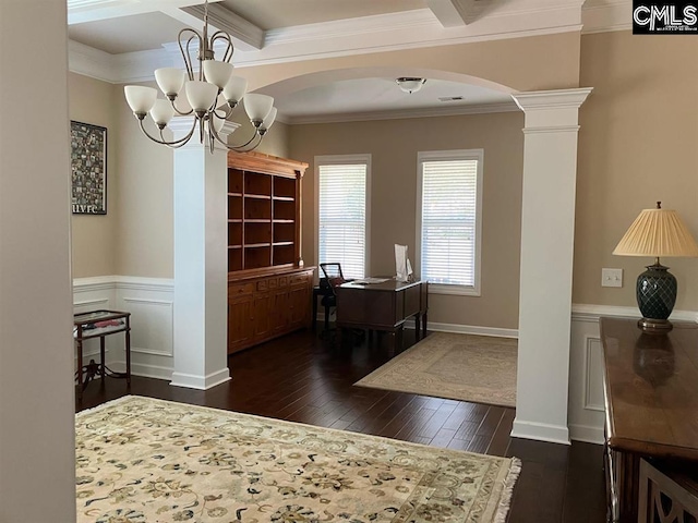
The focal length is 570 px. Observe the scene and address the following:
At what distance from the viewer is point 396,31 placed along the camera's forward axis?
4.11 meters

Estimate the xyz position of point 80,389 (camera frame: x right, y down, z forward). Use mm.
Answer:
(-2222, 1059, 4691)

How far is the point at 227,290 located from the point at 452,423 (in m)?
2.55

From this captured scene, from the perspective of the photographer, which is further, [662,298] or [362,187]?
[362,187]

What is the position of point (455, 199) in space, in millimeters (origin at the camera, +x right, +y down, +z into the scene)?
(1410, -817, 7527)

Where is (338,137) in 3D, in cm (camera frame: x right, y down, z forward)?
(-15, -177, 812)

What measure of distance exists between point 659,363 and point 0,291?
99.0 inches

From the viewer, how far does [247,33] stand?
4.32 m

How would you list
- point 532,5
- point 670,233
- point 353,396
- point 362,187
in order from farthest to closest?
1. point 362,187
2. point 353,396
3. point 532,5
4. point 670,233

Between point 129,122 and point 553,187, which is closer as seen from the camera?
point 553,187

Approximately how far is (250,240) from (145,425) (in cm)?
351

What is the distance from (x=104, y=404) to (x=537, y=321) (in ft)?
10.8

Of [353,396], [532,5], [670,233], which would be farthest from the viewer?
[353,396]

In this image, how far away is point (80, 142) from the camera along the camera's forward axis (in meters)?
4.93

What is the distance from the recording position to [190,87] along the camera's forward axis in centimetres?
303

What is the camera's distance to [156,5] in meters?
3.70

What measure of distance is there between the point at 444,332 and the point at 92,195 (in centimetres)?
460

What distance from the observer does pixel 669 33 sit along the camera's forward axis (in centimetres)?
321

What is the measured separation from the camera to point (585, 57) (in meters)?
3.75

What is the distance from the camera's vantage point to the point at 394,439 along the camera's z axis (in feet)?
12.4

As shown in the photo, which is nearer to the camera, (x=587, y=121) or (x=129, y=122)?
(x=587, y=121)

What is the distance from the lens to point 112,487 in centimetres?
300

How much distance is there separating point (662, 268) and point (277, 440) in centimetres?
259
